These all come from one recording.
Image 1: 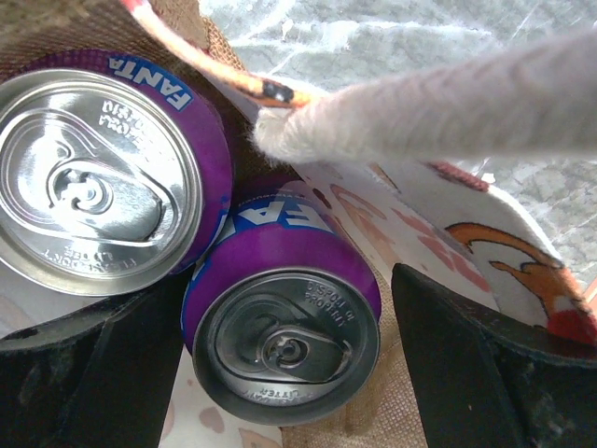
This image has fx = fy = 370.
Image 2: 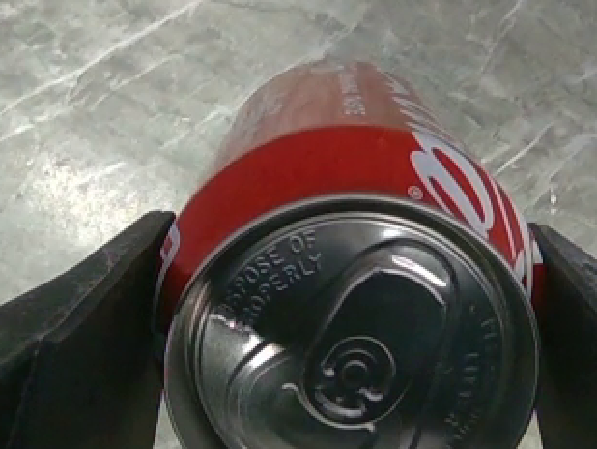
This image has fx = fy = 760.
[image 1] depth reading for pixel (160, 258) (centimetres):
9.3
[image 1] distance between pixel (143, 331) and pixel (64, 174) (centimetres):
4.5
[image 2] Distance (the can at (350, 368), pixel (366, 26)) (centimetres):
17.5
